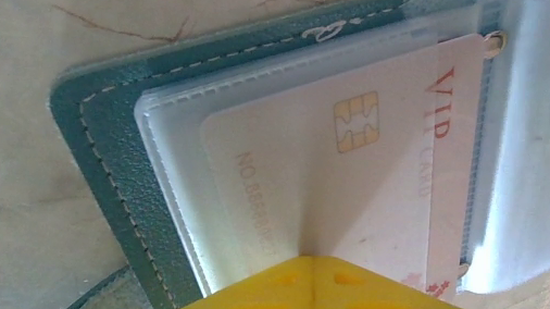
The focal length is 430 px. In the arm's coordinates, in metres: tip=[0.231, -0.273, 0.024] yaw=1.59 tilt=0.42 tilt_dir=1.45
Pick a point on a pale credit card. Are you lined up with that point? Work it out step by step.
Pale credit card: pixel (338, 171)
Going straight down, the gripper lands at: (297, 250)
Offset right in the picture ≈ 0.006 m
Offset up in the picture ≈ 0.027 m
Picture right, in the arm's axes = (cos(yaw), sin(yaw)) = (cos(1.59), sin(1.59)) = (-0.019, 1.000)
Picture up, in the arm's axes = (-sin(yaw), cos(yaw)) = (-1.000, -0.019)
Move = offset right × picture right + offset up × picture up = 0.006 × (-0.019, 1.000) + 0.027 × (-1.000, -0.019) = (-0.027, 0.005) m
Target = tip + move = (0.231, -0.273) + (-0.027, 0.005) = (0.204, -0.268) m
Distance to move = √((-0.027)² + 0.005²) = 0.027 m
Lined up (within 0.02 m)? 0.027 ≥ 0.02, so no
